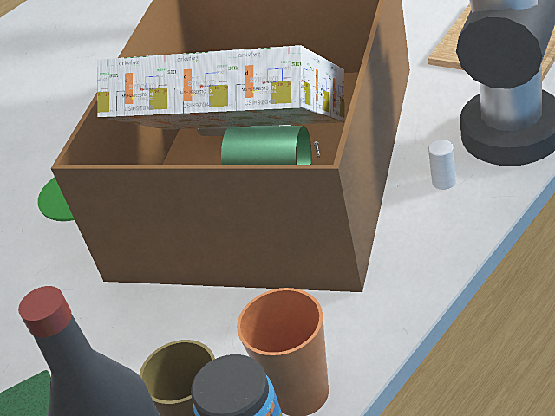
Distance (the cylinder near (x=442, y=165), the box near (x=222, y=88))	27.6 centimeters
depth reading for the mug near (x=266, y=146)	103.2 centimeters
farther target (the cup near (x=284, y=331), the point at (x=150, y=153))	The point at (x=150, y=153)
